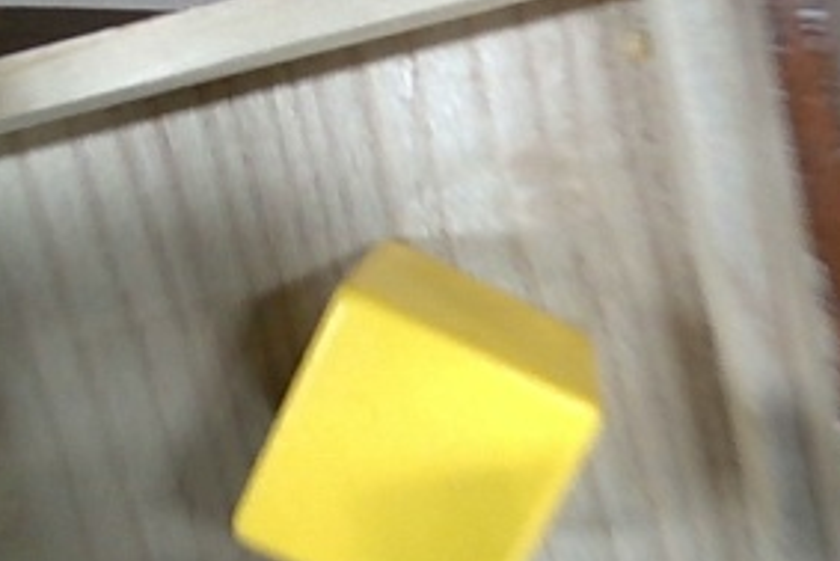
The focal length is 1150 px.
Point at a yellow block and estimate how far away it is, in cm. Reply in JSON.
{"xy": [422, 437], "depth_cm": 17.6}
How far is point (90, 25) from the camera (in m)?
0.22
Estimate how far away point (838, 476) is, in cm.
17.8
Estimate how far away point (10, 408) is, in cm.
21.1
